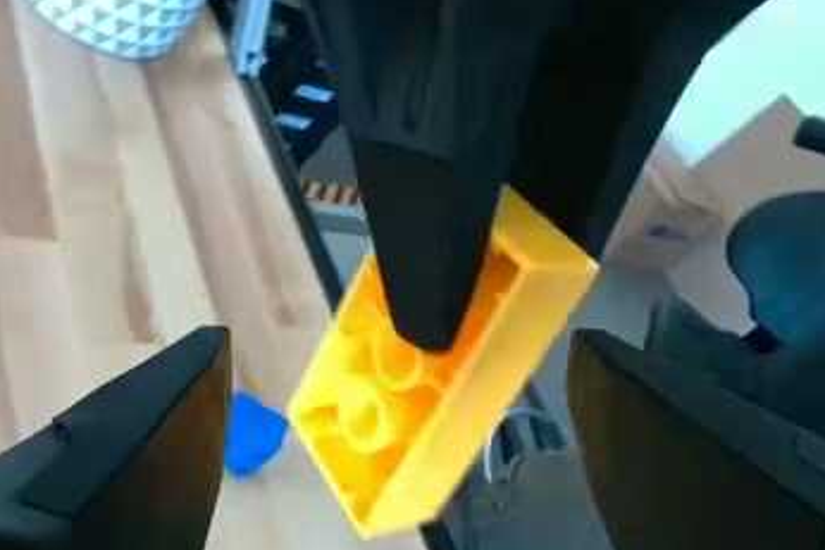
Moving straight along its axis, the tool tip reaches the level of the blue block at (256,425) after 226 millimetres.
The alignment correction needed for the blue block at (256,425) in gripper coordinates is 54 millimetres to the left and 161 millimetres down.
